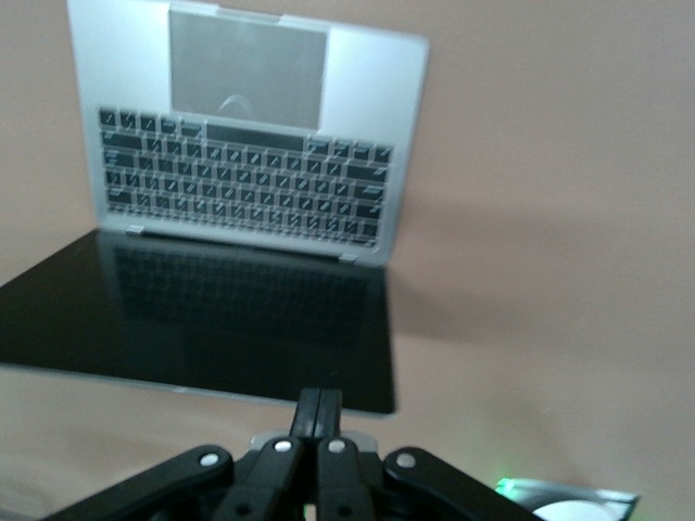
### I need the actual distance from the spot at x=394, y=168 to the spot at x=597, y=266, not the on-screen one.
0.242m

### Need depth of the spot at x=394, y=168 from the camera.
0.399m

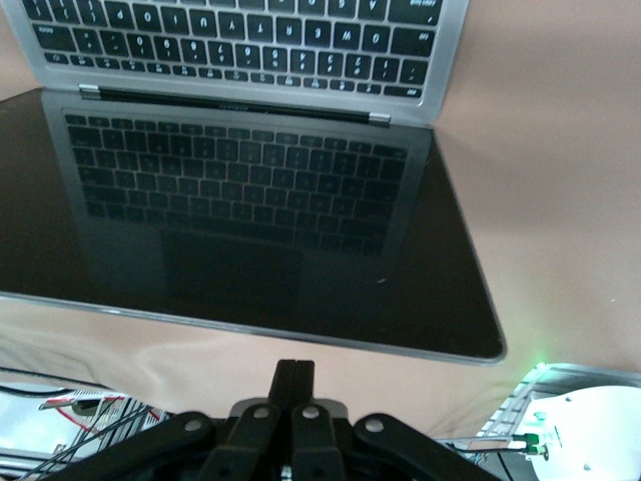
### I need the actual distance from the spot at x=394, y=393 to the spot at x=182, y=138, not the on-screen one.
0.459m

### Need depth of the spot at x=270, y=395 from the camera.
0.129m

